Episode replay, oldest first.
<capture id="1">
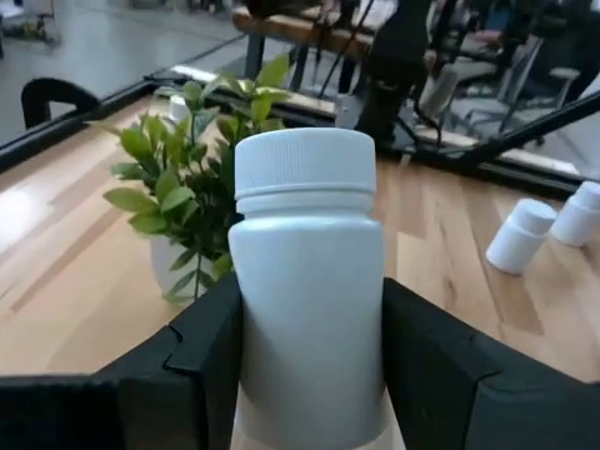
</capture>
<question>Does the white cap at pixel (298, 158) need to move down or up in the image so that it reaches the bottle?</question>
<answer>down</answer>
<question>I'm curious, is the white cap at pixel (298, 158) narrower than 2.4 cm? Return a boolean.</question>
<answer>true</answer>
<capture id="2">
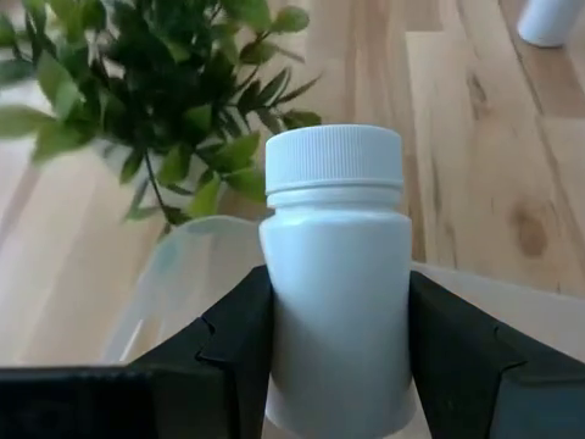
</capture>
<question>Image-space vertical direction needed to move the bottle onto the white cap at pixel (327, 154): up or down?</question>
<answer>up</answer>
